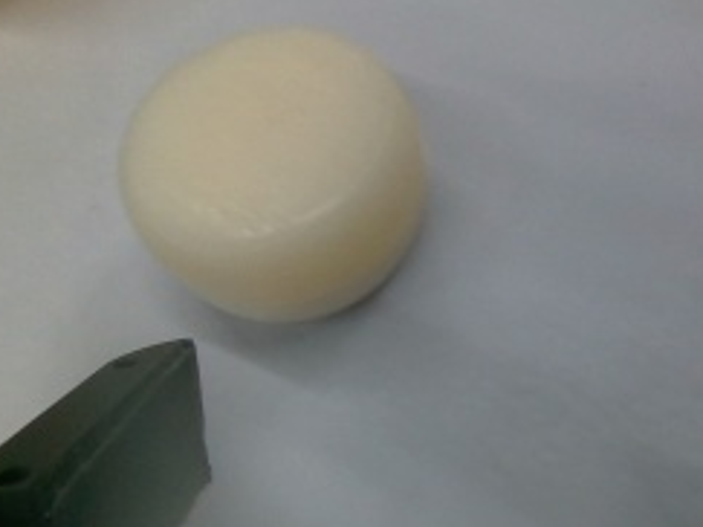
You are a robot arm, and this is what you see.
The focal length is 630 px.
Edge to edge, the cream puck at (270, 172) spans 6.2 centimetres.
